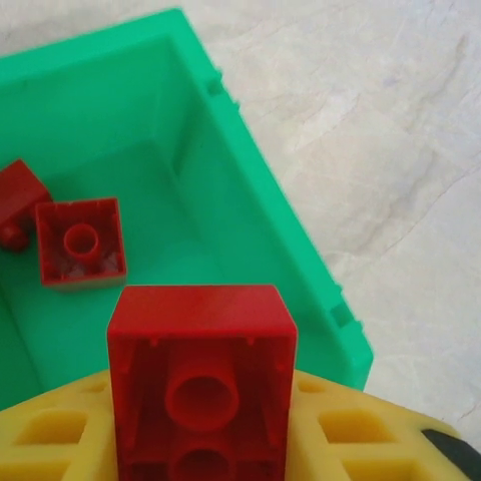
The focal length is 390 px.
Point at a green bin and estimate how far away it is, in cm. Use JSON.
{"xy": [234, 151], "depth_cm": 13.6}
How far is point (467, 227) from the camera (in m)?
0.24
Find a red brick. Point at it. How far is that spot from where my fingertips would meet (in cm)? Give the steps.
Where the fingertips would meet: pixel (202, 390), depth ≈ 9.3 cm
Red brick: pixel (201, 346), depth ≈ 6.7 cm
Forward = object depth - fingertip depth = 6.7 - 9.3 = -2.6 cm
Right of the fingertips ≈ 0.0 cm
Down from the fingertips ≈ -1.7 cm
Straight-line distance = √(forward² + right² + down²) = √((-2.6)² + 0.0² + (-1.7)²) = 3.1 cm
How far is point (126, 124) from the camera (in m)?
0.18
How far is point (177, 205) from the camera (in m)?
0.20
